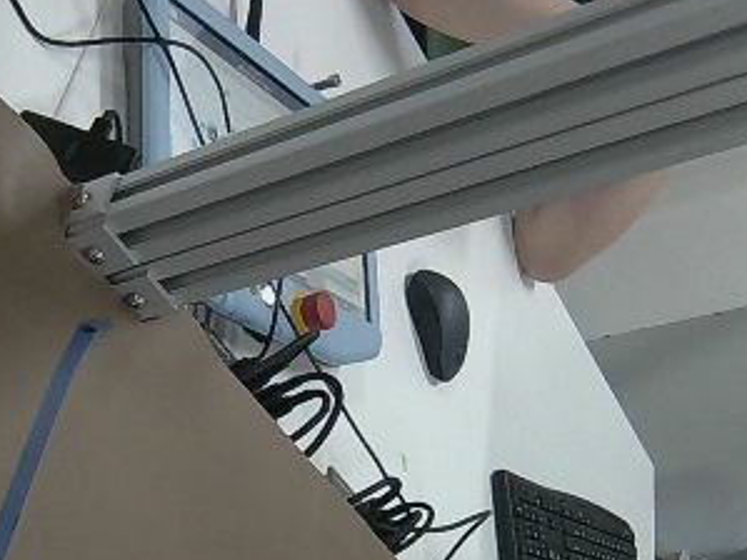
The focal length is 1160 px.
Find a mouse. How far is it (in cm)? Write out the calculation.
Location: (435, 303)
Opposite edges: (426, 271), (457, 371)
Apparent size = √((457 − 426)² + (371 − 271)²) = 105 px
Physical size ≈ 10.1 cm
Distance from the camera = focal length × physical size / apparent size = 1160 × 10.1 / 105 = 111.6 cm
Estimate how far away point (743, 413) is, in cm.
246.7
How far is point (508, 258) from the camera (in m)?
1.358
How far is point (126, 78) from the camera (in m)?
0.759
